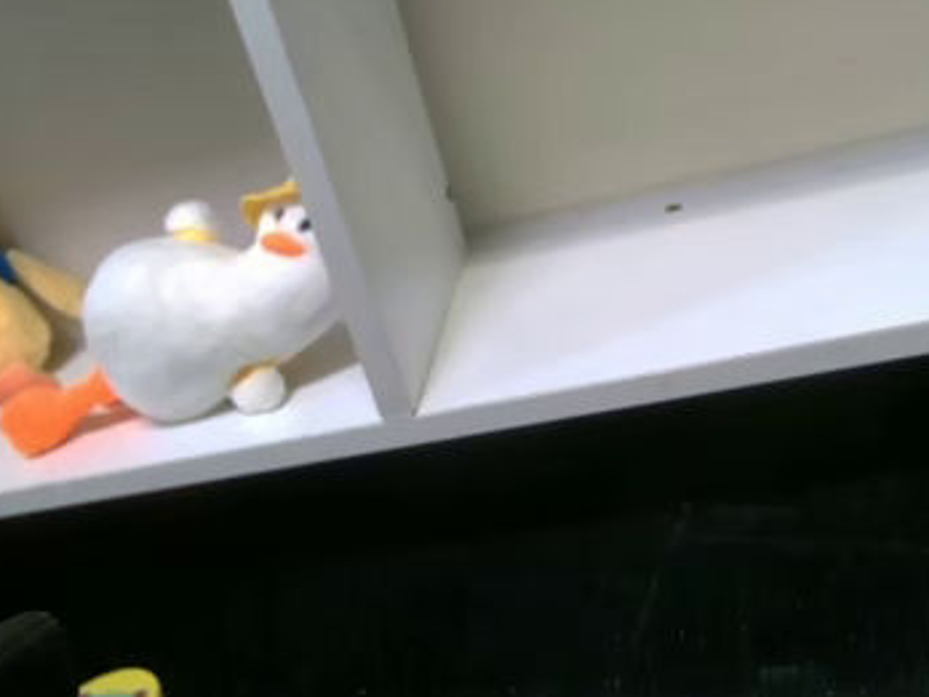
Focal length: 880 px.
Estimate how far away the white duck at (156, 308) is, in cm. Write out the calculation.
Actual span: about 7.4 cm
Edges: (143, 241), (178, 419)
Span in pixels = sqrt((178 - 143)^2 + (419 - 241)^2) = 181 px
Distance = focal length * actual span / span in pixels = 880 * 7.4 / 181 = 36.0 cm
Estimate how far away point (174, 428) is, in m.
0.365
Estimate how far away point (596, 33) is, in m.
0.449
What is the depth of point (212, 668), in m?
0.363
